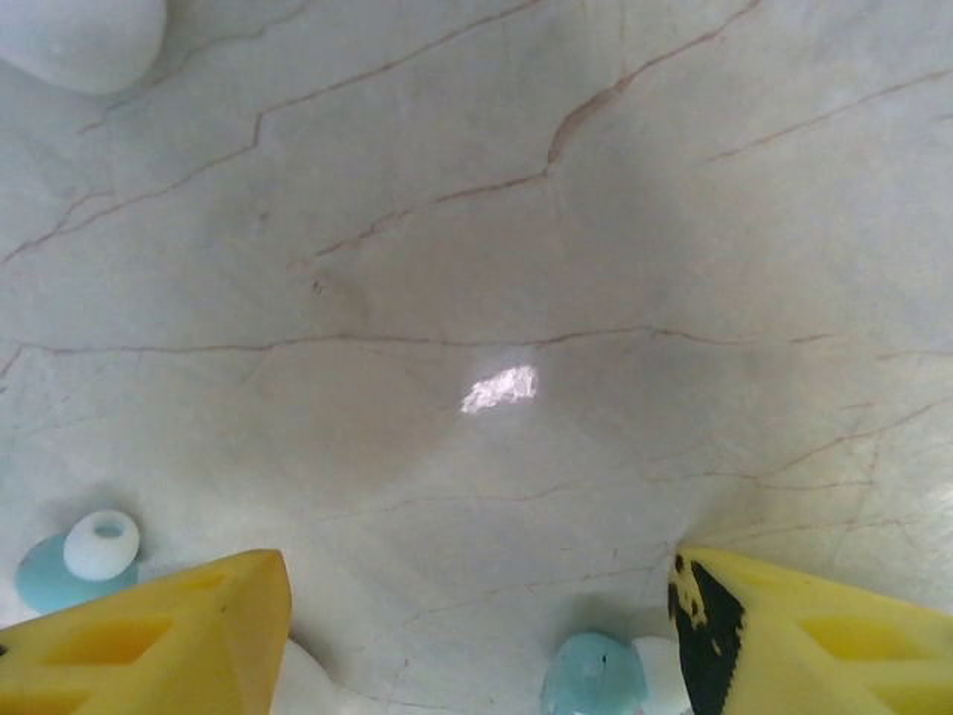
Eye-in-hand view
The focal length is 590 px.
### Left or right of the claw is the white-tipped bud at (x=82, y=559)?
Left, that's it.

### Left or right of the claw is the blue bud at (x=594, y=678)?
Right, that's it.

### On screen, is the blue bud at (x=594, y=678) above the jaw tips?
No.

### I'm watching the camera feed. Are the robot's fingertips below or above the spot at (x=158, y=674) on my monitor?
The robot's fingertips appear above the spot at (x=158, y=674) in the photo.

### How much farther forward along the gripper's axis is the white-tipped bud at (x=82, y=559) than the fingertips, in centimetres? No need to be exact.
1 cm from the fingertips.

